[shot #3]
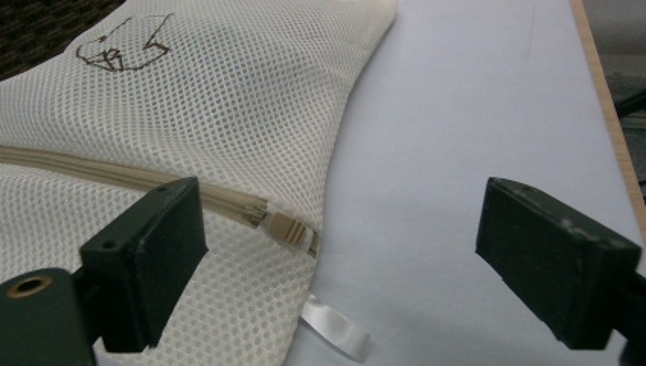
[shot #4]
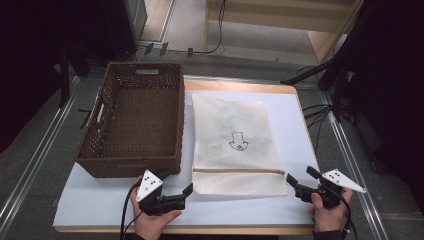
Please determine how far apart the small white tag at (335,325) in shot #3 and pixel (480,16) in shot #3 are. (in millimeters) 306
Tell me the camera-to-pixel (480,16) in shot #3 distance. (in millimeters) 305
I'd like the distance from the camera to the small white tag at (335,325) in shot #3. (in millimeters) 135
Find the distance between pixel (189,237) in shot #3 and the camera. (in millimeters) 87
